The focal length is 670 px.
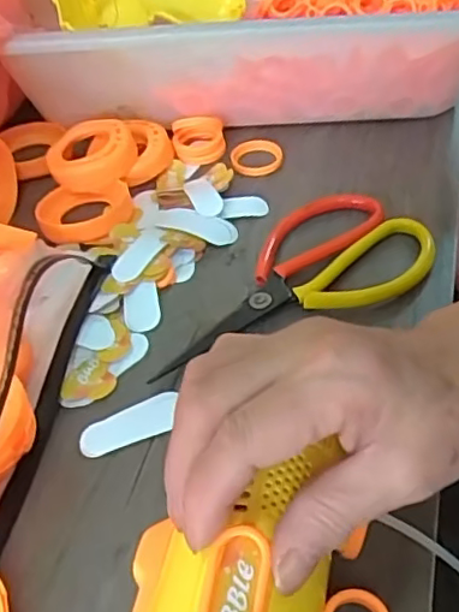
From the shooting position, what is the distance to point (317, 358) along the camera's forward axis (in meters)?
0.202

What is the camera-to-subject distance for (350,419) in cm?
20.0

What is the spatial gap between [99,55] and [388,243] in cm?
21.4

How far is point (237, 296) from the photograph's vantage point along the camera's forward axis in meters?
0.377

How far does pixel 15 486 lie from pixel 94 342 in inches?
3.22

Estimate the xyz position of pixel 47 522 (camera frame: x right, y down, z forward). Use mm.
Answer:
(-78, 93, 297)

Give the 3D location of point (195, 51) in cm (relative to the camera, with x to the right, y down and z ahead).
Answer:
(-2.0, -15.8, 42.4)

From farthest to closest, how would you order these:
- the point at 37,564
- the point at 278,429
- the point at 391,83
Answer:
the point at 391,83 → the point at 37,564 → the point at 278,429

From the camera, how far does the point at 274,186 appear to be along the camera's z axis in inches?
17.48

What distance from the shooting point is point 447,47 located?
41.6 cm

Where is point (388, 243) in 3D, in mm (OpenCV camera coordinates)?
(94, -37, 389)

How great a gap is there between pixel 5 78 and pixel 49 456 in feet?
0.944

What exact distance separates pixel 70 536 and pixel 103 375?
0.084 m

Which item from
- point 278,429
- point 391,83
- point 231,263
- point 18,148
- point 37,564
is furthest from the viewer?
point 18,148

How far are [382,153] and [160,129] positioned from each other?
0.152 meters

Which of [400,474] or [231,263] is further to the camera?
[231,263]

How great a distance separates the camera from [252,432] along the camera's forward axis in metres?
0.200

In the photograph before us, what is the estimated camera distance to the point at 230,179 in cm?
43.6

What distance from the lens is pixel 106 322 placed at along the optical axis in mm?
365

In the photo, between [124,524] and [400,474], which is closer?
[400,474]

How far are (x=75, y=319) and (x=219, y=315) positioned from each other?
76 mm

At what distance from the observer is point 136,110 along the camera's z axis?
1.591 feet

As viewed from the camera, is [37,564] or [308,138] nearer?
[37,564]
